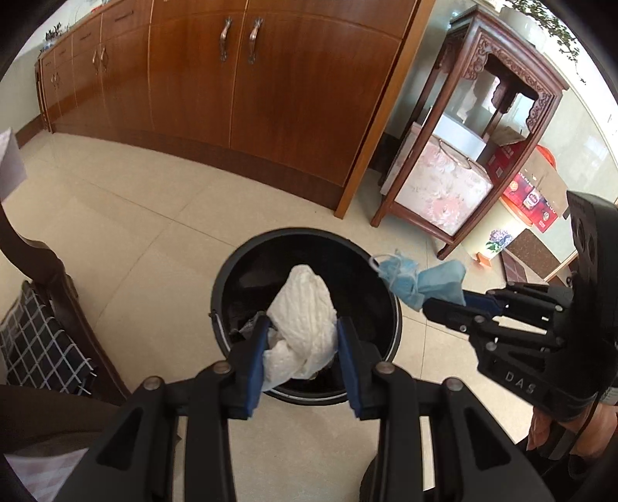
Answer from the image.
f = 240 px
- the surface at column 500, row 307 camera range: 12 cm.
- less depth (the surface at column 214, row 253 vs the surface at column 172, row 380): The surface at column 172, row 380.
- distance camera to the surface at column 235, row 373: 7 cm.
